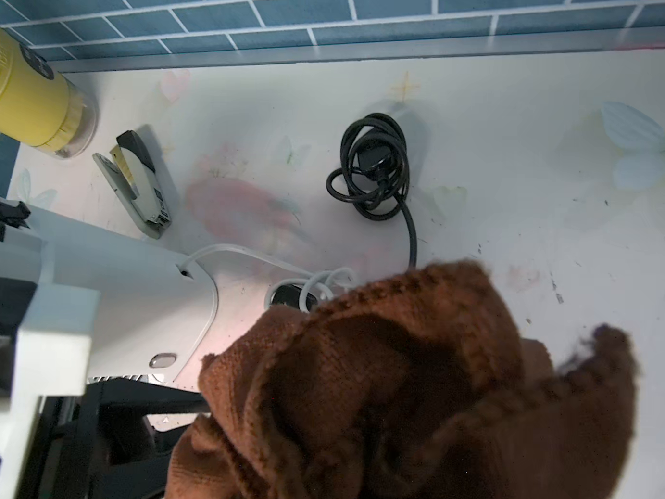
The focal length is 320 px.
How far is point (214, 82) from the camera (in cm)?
46.1
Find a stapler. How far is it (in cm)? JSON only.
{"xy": [130, 172], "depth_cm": 45.2}
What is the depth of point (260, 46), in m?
0.464
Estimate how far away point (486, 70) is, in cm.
35.3
